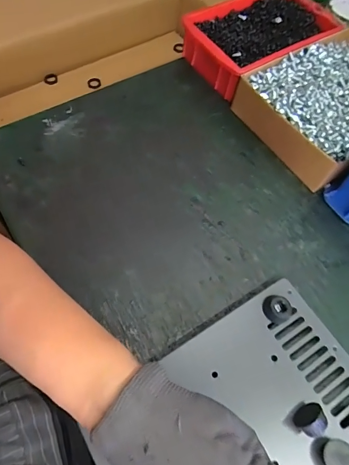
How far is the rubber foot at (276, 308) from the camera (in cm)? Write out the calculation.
Edges: (268, 295), (285, 321)
Real size ≈ 2.9 cm
Size in pixels = sqrt((285 - 268)^2 + (321 - 295)^2) = 31 px
Focal length ≈ 360 px
Distance from the camera = focal length * real size / size in pixels = 360 * 2.9 / 31 = 33.7 cm
